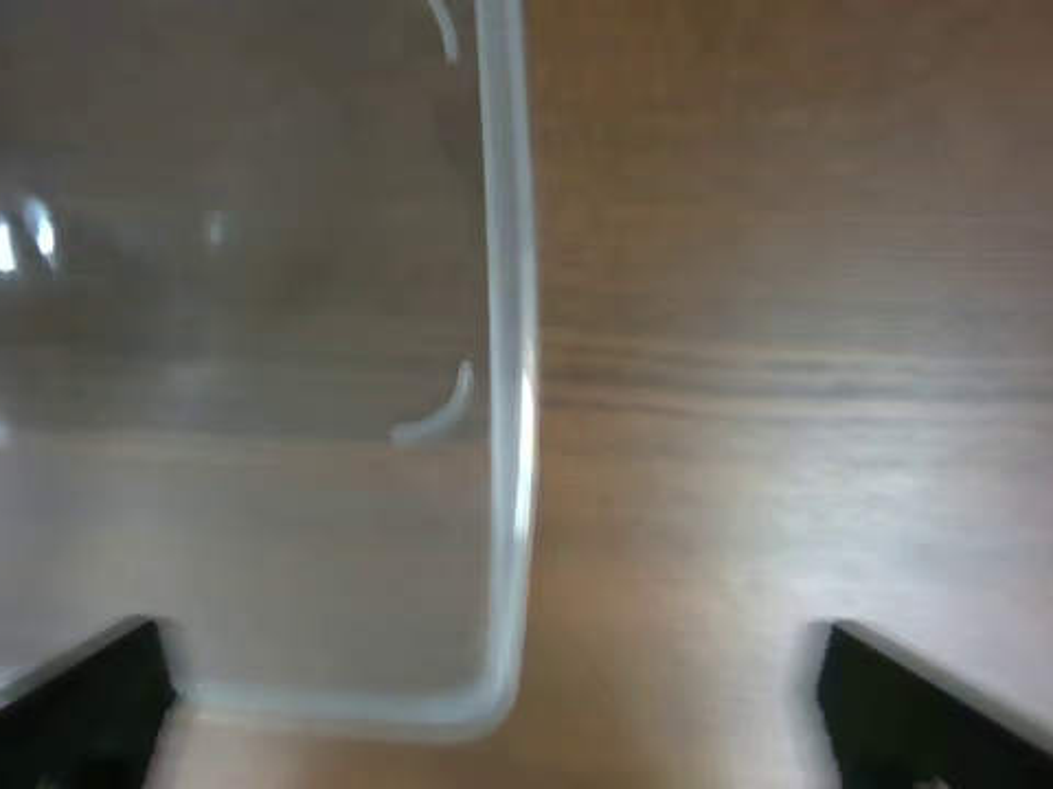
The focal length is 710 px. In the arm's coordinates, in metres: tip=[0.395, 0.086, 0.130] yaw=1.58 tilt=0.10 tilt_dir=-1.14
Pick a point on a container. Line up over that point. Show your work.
Container: pixel (163, 215)
Going straight down, the gripper lands at: (529, 301)
Offset right in the image ≈ -0.114 m
Offset up in the image ≈ 0.023 m
Image right, in the arm's axes = (cos(yaw), sin(yaw)) = (cos(1.58), sin(1.58)) = (-0.009, 1.000)
Image up, in the arm's axes = (-sin(yaw), cos(yaw)) = (-1.000, -0.009)
Move = offset right * image right + offset up * image up = -0.114 * (-0.009, 1.000) + 0.023 * (-1.000, -0.009) = (-0.022, -0.114) m
Goal = tip + move = (0.395, 0.086) + (-0.022, -0.114) = (0.373, -0.028) m
Length of the move = sqrt((-0.022)^2 + (-0.114)^2) = 0.116 m
Already lined up (within 0.02 m)? 0.116 >= 0.02, so no
